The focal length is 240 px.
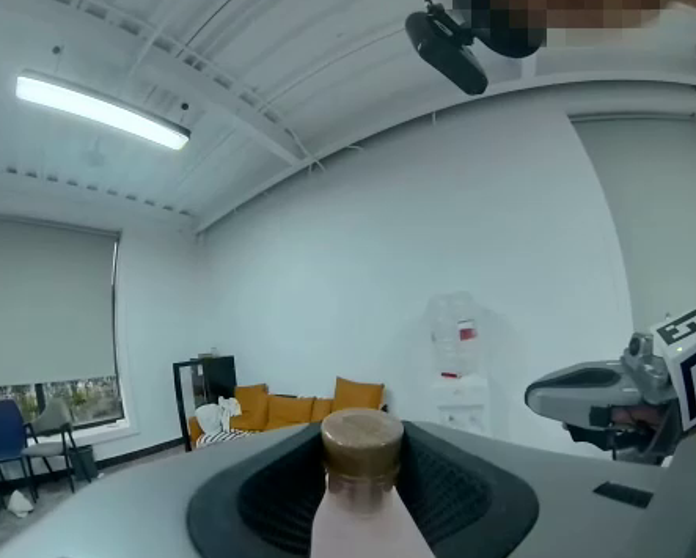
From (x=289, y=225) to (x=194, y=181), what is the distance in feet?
4.368

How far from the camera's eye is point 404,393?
5.207 feet

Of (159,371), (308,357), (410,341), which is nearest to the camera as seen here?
(410,341)

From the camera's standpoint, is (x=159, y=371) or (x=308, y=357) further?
(x=159, y=371)

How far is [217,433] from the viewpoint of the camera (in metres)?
1.795

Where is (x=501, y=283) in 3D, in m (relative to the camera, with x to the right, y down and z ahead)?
(1.007, 0.009, 1.388)

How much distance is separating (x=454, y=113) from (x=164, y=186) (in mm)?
3103

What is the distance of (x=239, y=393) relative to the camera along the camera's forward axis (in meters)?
2.239

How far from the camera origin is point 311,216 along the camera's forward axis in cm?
228.2

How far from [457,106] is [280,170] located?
1.760 meters

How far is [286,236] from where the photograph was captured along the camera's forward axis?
7.930ft

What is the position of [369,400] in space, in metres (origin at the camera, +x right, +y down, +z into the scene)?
(0.160, 0.880, 1.571)

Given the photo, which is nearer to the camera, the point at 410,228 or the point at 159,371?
the point at 410,228

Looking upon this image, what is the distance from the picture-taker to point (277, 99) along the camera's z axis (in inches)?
66.41

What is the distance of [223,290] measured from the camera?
9.496ft

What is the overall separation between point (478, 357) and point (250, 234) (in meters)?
2.644

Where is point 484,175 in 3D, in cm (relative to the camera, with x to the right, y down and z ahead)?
(98.1, -78.0, 153.8)

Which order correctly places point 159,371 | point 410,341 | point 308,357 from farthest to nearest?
point 159,371, point 308,357, point 410,341

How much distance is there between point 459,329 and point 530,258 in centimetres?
71.2

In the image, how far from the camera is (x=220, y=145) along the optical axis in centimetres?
203.2

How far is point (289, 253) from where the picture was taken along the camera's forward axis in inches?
92.84

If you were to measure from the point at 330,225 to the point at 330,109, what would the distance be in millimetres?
1026

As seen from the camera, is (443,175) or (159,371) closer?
(443,175)
